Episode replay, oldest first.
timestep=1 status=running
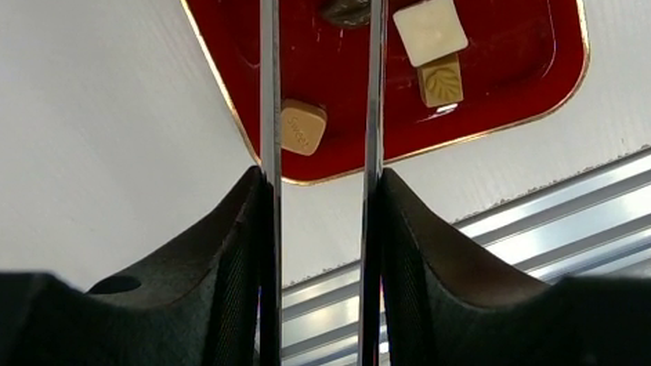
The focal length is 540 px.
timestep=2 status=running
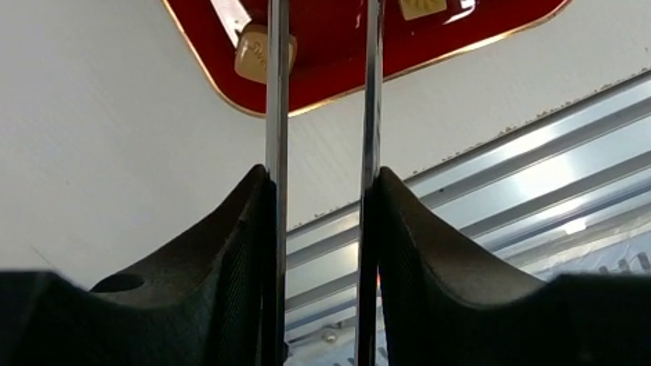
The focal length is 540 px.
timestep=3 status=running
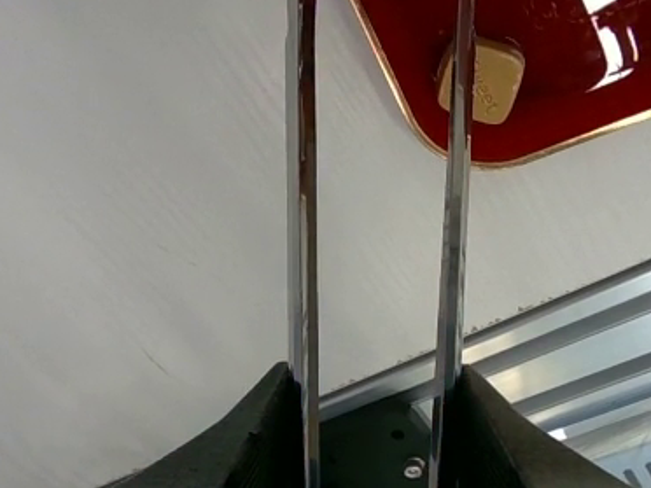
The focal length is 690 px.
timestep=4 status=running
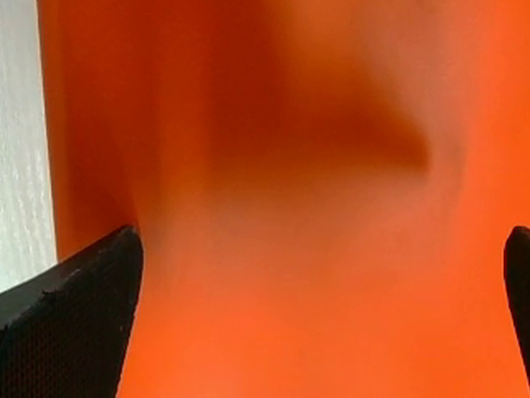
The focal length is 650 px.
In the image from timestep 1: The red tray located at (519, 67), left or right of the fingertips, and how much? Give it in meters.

right 0.097 metres

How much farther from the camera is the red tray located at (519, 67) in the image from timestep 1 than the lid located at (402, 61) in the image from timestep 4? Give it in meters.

0.116 metres

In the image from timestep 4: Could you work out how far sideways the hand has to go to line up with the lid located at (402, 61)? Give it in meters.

right 0.019 metres

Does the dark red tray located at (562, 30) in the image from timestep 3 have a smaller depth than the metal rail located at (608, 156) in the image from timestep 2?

yes

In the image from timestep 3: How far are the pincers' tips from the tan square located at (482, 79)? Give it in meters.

0.116 metres

